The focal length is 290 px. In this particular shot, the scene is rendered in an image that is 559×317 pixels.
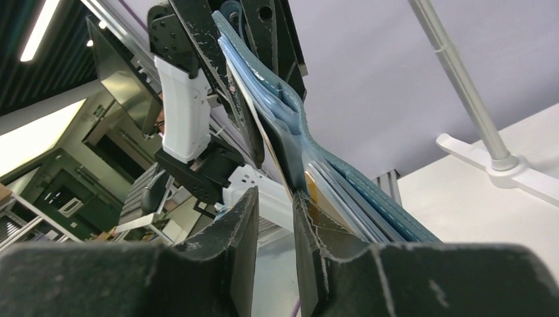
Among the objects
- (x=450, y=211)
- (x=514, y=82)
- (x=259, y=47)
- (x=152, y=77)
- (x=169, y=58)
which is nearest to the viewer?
(x=259, y=47)

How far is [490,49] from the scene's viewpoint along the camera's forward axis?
530 millimetres

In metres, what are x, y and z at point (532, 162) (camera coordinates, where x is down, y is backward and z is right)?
(0.005, -0.464, 0.417)

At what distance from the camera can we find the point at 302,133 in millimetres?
118

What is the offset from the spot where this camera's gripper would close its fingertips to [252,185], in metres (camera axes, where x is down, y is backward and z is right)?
(0.024, -0.299, -0.039)

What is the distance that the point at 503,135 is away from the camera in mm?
549

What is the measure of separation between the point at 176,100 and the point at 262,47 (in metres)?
0.233

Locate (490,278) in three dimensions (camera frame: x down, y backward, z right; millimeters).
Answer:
(13, -32, 24)

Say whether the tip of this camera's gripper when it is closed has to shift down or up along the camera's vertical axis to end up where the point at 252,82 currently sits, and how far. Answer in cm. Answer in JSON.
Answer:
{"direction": "up", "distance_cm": 5.0}

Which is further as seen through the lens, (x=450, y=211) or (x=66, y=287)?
(x=450, y=211)

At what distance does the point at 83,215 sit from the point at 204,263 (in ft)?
17.740

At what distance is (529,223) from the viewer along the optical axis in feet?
1.309

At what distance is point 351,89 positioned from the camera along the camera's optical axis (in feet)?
2.073

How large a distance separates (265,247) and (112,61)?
2.075ft

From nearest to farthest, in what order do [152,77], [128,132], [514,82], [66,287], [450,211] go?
[66,287]
[450,211]
[514,82]
[152,77]
[128,132]

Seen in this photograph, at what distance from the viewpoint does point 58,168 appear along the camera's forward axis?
4.358 m

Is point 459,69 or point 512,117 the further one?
point 512,117

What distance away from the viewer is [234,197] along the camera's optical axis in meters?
0.446

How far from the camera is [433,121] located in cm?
62.6

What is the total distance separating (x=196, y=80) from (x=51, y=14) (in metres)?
3.137

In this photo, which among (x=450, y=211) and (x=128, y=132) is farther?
(x=128, y=132)

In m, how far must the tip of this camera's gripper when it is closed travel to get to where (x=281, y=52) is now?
0.091

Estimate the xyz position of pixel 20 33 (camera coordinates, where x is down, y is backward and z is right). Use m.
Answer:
(-1.087, -2.446, -2.223)

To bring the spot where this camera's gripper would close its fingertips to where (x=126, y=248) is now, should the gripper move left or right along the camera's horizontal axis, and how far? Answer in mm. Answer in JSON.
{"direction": "left", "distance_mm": 17}

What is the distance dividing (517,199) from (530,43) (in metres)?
0.295

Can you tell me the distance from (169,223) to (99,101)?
2.220m

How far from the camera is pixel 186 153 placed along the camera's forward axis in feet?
1.398
